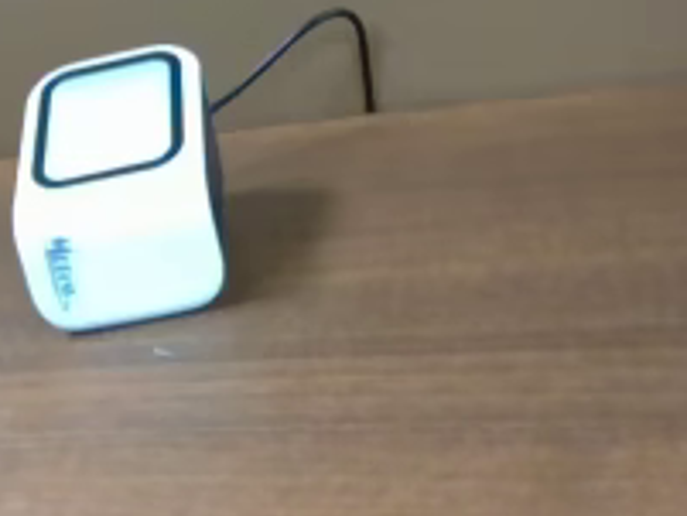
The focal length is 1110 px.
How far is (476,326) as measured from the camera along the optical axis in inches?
17.61

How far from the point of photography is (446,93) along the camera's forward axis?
0.632 metres

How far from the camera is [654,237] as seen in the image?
47.5 cm

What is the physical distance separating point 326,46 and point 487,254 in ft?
0.639

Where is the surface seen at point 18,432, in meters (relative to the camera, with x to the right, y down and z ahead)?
(-0.132, 0.070, 0.446)

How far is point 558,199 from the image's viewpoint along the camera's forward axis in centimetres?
51.8

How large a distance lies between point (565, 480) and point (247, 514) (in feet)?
0.344

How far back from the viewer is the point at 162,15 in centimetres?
63.1

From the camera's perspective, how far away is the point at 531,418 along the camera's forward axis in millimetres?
394

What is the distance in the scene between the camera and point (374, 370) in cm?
43.6

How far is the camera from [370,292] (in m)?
0.482

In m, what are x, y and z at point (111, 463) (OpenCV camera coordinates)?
(-0.088, 0.076, 0.418)

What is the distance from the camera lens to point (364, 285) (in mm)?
488

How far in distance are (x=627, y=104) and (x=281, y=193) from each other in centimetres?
18.5

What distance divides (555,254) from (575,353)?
69 mm

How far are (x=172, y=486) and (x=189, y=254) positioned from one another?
0.385 ft

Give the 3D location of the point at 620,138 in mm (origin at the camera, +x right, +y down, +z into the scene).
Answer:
(135, -60, 555)

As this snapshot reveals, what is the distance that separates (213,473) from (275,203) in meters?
0.199
